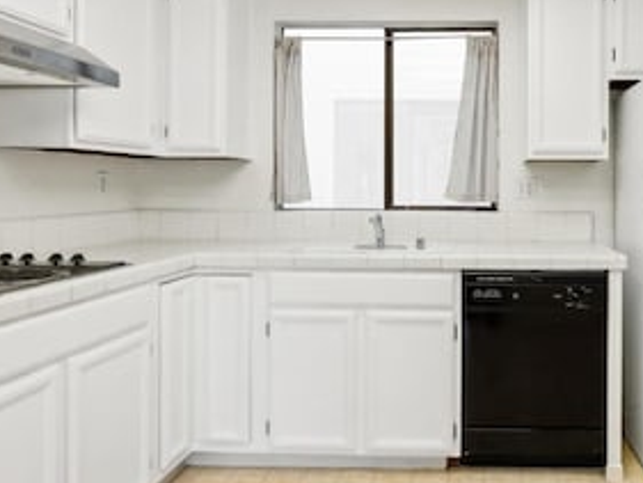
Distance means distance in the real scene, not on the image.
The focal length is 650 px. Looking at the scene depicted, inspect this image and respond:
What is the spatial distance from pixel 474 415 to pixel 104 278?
5.12 feet

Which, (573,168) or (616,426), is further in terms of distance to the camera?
(573,168)

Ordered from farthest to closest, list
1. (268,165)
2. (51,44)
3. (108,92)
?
(268,165) → (108,92) → (51,44)

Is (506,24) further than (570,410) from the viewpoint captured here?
Yes

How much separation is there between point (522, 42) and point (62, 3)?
2132mm

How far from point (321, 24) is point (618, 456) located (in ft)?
8.60

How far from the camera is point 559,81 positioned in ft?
9.61

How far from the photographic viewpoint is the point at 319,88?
3655mm

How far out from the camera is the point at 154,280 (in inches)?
108

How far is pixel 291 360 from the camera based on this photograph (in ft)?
9.80

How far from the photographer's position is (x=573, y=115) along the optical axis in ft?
9.61

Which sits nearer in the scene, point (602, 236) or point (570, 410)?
point (570, 410)

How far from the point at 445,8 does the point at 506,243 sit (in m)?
1.32

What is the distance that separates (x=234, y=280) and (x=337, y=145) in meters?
1.03

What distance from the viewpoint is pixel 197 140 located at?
3373 mm

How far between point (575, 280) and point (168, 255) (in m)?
1.73

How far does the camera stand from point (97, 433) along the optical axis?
2.38 meters

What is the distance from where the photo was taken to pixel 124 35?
296 centimetres

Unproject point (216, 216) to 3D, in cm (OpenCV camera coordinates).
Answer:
(-54, -15, 375)

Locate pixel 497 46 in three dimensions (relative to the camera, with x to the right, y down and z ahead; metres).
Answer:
(0.95, -1.05, 3.35)

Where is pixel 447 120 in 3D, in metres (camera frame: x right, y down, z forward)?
(0.70, -0.67, 3.48)

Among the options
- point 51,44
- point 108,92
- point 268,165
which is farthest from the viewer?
point 268,165

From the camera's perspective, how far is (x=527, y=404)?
2751mm
